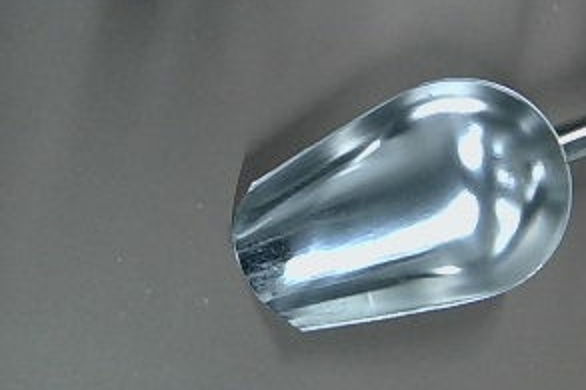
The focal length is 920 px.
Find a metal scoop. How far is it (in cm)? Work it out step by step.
Pixel: (405, 211)
Opposite edges: (471, 81), (522, 283)
Span in the image = √((522 − 471)² + (283 − 81)²) = 208 px
True span ≈ 9.2 cm
Distance = focal length × true span / span in the image = 920 × 9.2 / 208 = 40.7 cm
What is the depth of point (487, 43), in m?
0.45
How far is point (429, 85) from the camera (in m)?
0.41
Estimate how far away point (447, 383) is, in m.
0.43
